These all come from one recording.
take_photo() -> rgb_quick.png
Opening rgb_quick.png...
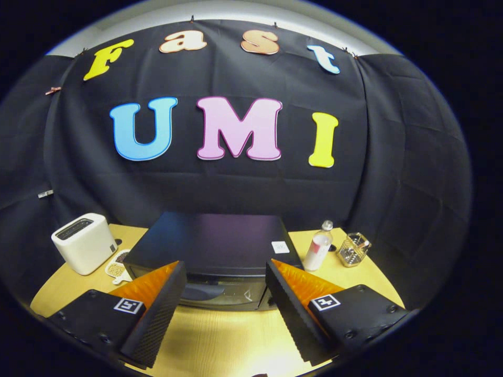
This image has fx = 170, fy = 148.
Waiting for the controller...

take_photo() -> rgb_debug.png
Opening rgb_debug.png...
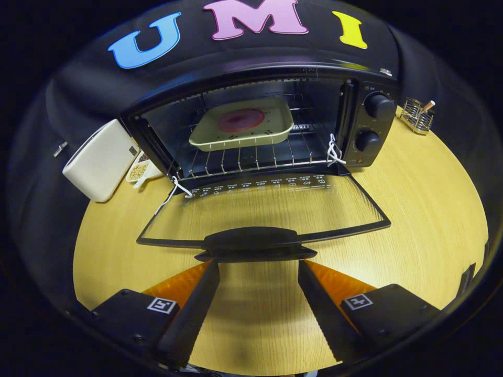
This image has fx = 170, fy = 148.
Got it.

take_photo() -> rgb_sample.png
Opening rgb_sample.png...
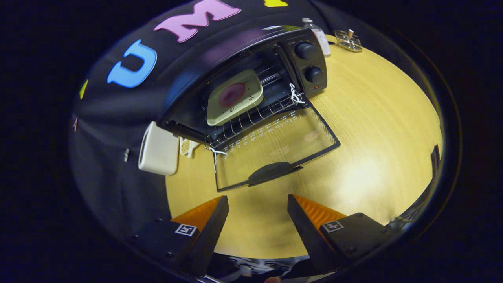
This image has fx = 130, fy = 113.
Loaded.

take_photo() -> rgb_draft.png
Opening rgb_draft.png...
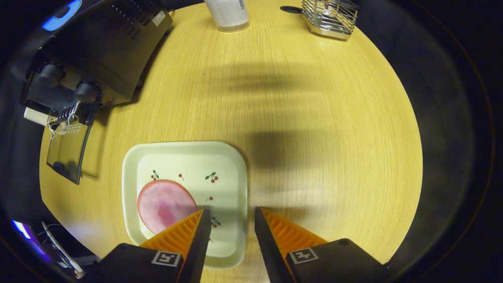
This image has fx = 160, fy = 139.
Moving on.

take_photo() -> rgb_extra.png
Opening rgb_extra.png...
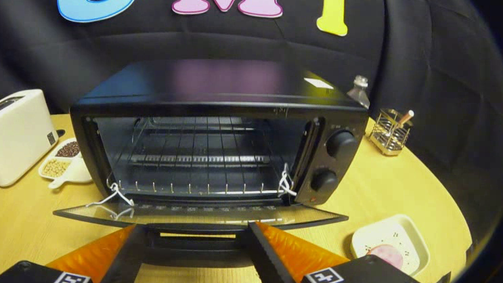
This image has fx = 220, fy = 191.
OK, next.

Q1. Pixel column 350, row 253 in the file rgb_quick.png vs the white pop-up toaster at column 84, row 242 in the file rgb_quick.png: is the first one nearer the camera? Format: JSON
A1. {"estimate": false}

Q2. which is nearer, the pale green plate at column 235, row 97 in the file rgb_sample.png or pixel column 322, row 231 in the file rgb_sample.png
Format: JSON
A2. {"estimate": "pixel column 322, row 231 in the file rgb_sample.png"}

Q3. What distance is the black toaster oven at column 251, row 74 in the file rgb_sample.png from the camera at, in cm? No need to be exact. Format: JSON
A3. {"estimate_cm": 27}

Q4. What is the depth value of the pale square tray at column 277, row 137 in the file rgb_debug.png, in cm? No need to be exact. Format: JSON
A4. {"estimate_cm": 21}

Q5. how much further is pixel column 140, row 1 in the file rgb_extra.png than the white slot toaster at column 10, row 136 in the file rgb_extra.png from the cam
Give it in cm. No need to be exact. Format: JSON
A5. {"estimate_cm": 28}

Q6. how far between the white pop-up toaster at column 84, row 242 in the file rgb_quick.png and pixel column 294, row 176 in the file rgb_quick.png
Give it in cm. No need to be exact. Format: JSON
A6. {"estimate_cm": 82}

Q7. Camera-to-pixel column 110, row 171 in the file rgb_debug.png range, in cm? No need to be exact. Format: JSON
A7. {"estimate_cm": 33}

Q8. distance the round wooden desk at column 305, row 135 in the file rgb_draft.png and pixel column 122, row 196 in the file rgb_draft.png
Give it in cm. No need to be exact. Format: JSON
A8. {"estimate_cm": 23}

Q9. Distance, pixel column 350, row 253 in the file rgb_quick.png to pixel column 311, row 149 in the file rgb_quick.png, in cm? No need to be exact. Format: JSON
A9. {"estimate_cm": 50}

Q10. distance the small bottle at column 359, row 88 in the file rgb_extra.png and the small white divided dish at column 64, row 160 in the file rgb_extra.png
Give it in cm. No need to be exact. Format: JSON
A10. {"estimate_cm": 60}

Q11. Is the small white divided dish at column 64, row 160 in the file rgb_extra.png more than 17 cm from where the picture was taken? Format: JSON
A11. {"estimate": true}

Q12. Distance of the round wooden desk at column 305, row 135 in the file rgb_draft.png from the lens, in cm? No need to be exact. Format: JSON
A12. {"estimate_cm": 16}

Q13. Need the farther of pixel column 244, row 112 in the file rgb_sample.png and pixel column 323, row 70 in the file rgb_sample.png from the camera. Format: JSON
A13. {"estimate": "pixel column 244, row 112 in the file rgb_sample.png"}

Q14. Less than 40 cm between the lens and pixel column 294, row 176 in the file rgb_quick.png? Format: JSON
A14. {"estimate": false}

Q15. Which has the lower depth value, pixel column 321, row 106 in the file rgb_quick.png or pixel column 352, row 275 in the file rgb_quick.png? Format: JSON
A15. {"estimate": "pixel column 352, row 275 in the file rgb_quick.png"}

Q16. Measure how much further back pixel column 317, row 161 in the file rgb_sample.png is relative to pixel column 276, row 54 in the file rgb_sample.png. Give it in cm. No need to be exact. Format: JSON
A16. {"estimate_cm": 9}

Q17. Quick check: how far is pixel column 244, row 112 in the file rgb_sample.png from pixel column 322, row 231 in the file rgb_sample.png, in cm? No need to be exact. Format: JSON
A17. {"estimate_cm": 27}

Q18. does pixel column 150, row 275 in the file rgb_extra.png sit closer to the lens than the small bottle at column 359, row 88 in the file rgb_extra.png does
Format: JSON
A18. {"estimate": true}

